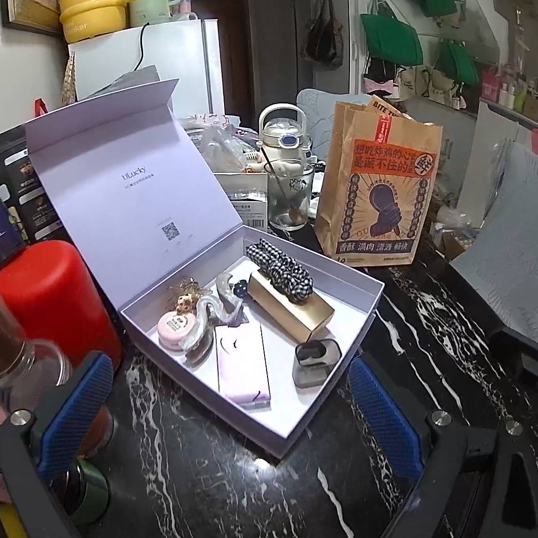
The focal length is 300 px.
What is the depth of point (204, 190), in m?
0.409
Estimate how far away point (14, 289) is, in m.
0.213
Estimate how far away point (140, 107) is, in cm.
36.5
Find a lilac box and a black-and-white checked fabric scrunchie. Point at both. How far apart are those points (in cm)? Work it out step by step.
Lilac box: at (149, 219), depth ~ 35.6 cm
Black-and-white checked fabric scrunchie: at (290, 279), depth ~ 31.9 cm
Difference in the image plane ~ 17.9 cm
Depth difference = 35.6 - 31.9 = 3.7 cm
Distance = sqrt(difference in the image plane**2 + depth difference**2) = sqrt(17.9**2 + 3.7**2) = 18.3 cm
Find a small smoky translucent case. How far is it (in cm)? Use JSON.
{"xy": [317, 358], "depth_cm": 28.4}
